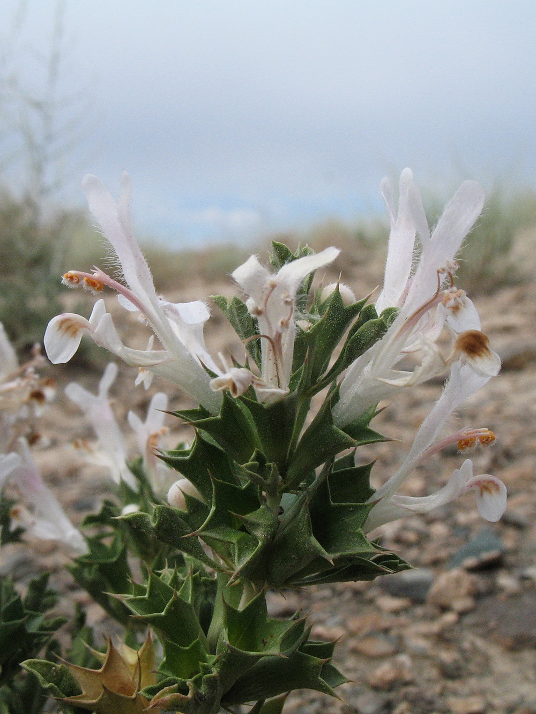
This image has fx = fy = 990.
**Question:** the depth at the white flower @ (419, 303), in millimeters? A rough figure will do.
**Answer:** 128 millimeters.

**Question:** For this image, determine the depth of the spot at (266, 547). In millimeters, please. A rough figure will do.
**Answer:** 126 millimeters.

**Question:** Can you tell how far the pink-tinged petal @ (399, 248) is from the camera, in millimeters? A rough figure will do.
**Answer:** 132 millimeters.

